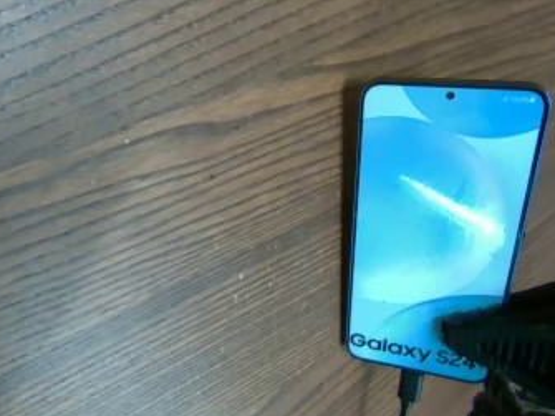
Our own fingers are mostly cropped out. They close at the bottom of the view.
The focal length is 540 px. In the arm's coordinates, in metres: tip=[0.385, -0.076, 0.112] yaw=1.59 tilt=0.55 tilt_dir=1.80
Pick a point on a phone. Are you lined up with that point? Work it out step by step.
Phone: pixel (449, 136)
Spot straight below the gripper: (50, 210)
Offset right in the picture ≈ 0.161 m
Offset up in the picture ≈ 0.019 m
Picture right, in the arm's axes = (cos(yaw), sin(yaw)) = (cos(1.59), sin(1.59)) = (-0.019, 1.000)
Picture up, in the arm's axes = (-sin(yaw), cos(yaw)) = (-1.000, -0.019)
Move = offset right × picture right + offset up × picture up = 0.161 × (-0.019, 1.000) + 0.019 × (-1.000, -0.019) = (-0.022, 0.161) m
New position = tip + move = (0.385, -0.076) + (-0.022, 0.161) = (0.363, 0.085) m
Distance to move = √((-0.022)² + 0.161²) = 0.162 m
Lined up (within 0.02 m)? 0.162 ≥ 0.02, so no
